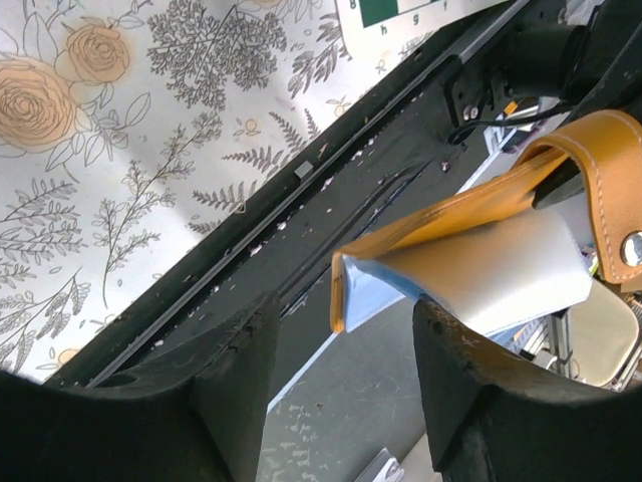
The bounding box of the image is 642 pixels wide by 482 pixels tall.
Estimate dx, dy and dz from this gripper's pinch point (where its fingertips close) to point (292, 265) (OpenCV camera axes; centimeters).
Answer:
(-3.0, -0.1, 18.8)

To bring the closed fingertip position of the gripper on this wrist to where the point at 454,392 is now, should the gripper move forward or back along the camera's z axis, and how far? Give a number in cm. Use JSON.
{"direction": "back", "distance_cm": 6.7}

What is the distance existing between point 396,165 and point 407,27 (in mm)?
108

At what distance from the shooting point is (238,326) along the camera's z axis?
0.354 feet

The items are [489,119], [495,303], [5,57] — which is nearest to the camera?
[495,303]

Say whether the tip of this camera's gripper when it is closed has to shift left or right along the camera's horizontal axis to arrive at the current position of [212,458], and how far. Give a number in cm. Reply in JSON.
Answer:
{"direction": "left", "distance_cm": 2.7}

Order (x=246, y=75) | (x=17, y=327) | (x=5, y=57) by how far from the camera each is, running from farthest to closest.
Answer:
(x=246, y=75), (x=17, y=327), (x=5, y=57)

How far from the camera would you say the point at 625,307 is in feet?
4.413

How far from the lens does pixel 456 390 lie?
81 mm

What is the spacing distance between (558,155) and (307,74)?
0.211 m

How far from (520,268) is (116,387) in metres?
0.135

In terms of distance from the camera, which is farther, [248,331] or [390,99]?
[390,99]

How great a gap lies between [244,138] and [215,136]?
0.020m

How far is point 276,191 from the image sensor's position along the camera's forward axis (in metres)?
0.311

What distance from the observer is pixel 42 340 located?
246 mm

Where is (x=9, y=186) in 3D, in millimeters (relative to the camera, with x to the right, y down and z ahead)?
(-149, -26, 215)

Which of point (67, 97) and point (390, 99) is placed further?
point (390, 99)

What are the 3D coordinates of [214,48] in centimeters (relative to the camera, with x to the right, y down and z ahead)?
(-6.1, -11.0, 25.2)

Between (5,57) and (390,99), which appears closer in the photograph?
(5,57)

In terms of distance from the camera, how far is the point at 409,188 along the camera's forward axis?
38.8cm

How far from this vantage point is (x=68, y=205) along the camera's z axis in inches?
9.16

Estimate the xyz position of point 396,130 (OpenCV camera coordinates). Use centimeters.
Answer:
(6.4, -9.3, 35.9)

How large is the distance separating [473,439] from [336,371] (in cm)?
34.9

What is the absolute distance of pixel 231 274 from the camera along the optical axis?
305mm

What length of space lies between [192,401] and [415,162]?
347 mm

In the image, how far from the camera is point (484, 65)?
0.390 m

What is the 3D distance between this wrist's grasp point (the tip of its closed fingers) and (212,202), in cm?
15.9
